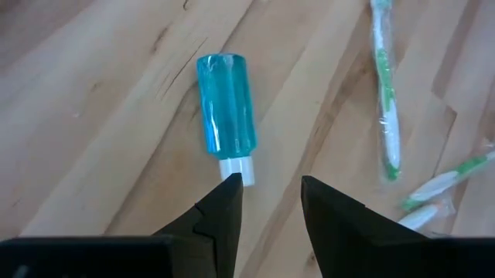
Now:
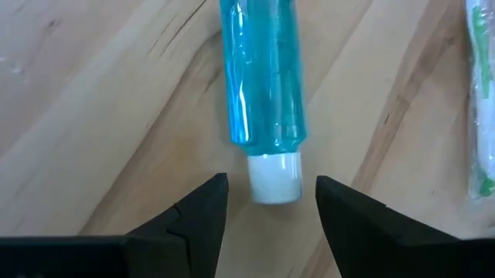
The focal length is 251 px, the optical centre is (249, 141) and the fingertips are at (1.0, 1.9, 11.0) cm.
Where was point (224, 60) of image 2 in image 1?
[201, 102]
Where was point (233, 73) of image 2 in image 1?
[207, 110]
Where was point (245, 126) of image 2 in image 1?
[216, 142]
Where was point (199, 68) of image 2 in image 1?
[186, 106]
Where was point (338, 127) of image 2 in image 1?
[281, 137]
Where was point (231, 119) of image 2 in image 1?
[207, 138]
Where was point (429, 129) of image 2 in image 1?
[350, 135]
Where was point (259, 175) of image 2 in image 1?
[226, 171]
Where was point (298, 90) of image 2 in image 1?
[250, 117]
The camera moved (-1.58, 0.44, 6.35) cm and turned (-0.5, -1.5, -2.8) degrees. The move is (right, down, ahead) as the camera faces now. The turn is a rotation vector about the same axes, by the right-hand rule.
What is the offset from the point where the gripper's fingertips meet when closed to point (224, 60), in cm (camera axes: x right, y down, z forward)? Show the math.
Same point in image 1: (201, 102)
Lens distortion: small
Without the rotation = (201, 102) rotated by (0.5, 1.5, 2.8) degrees = (210, 98)
Disparity in y = 98 - 60 = 38 px
Pixels from centre = 98 - 141 = -43 px
Depth = (focal length × move down - pixels from centre × move ahead) / disparity = (251 × 0.44 - (-43) × 6.35) / 38 = (110.44 - (-273.05)) / 38 = 383.49 / 38 = 10.1 cm
Right of the camera = (x - centre x) × depth / focal length = (224 - 249) × 10.1 / 251 = -1.0 cm
Down from the camera = (y - centre y) × depth / focal length = (60 - 141) × 10.1 / 251 = -3.3 cm
From the fingertips = (right, down, depth) - fingertips = (-1.0, -3.3, 10.1) - (1.0, 1.9, 11.0) = (-2.0, -5.2, -0.9) cm
Between the fingers? no
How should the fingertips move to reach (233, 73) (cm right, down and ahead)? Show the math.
Same point in image 1: (207, 110)
Lens distortion: small
Without the rotation = (207, 110) rotated by (0.5, 1.5, 2.8) degrees = (215, 106)
Disparity in y = 106 - 73 = 33 px
Pixels from centre = 106 - 141 = -35 px
Depth = (focal length × move down - pixels from centre × move ahead) / disparity = (251 × 0.44 - (-35) × 6.35) / 33 = (110.44 - (-222.25)) / 33 = 332.69 / 33 = 10.1 cm
Right of the camera = (x - centre x) × depth / focal length = (233 - 249) × 10.1 / 251 = -0.6 cm
Down from the camera = (y - centre y) × depth / focal length = (73 - 141) × 10.1 / 251 = -2.7 cm
From the fingertips = (right, down, depth) - fingertips = (-0.6, -2.7, 10.1) - (1.0, 1.9, 11.0) = (-1.6, -4.6, -0.9) cm
Between the fingers? no
